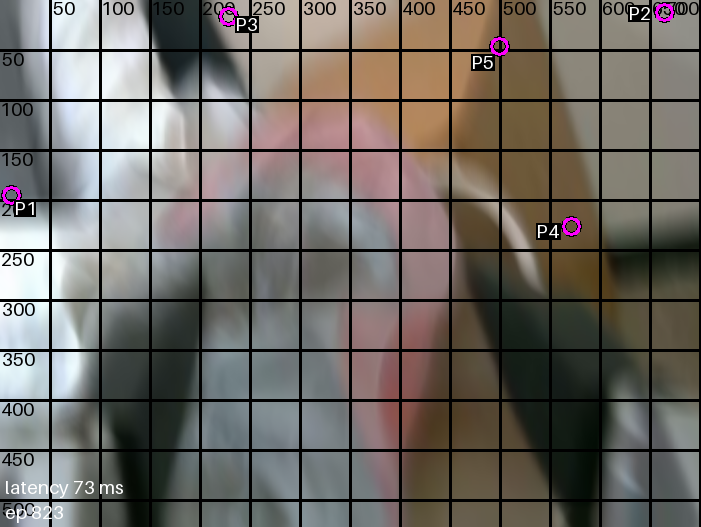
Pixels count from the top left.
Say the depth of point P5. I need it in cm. 51.8 cm
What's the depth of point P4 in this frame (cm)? 65.8 cm
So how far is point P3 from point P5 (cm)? 50.1 cm
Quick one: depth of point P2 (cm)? 61.8 cm
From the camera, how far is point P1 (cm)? 67.7 cm
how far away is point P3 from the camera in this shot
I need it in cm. 82.9 cm
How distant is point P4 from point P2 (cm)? 21.5 cm
